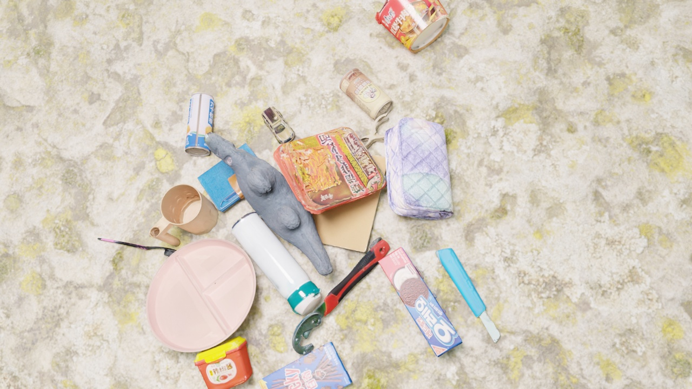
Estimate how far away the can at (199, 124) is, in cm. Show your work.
Edge pixels: (203, 93), (197, 156)
Physical size ≈ 14.0 cm
Size in pixels = √((203 − 197)² + (156 − 93)²) = 63 px
Focal length ≈ 500 px
Depth = focal length × physical size ÷ size in pixels = 500 × 14.0 ÷ 63 = 111.1 cm
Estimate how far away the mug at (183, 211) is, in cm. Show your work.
Edge pixels: (196, 189), (171, 245)
Physical size ≈ 12.5 cm
Size in pixels = √((196 − 171)² + (245 − 189)²) = 61 px
Depth = focal length × physical size ÷ size in pixels = 500 × 12.5 ÷ 61 = 102.5 cm
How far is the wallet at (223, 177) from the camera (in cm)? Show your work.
Edge pixels: (205, 191), (256, 155)
Physical size ≈ 13.2 cm
Size in pixels = √((256 − 205)² + (191 − 155)²) = 62 px
Depth = focal length × physical size ÷ size in pixels = 500 × 13.2 ÷ 62 = 106.5 cm
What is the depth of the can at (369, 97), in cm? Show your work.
Edge pixels: (345, 74), (387, 113)
Physical size ≈ 12.4 cm
Size in pixels = √((387 − 345)² + (113 − 74)²) = 57 px
Depth = focal length × physical size ÷ size in pixels = 500 × 12.4 ÷ 57 = 108.8 cm
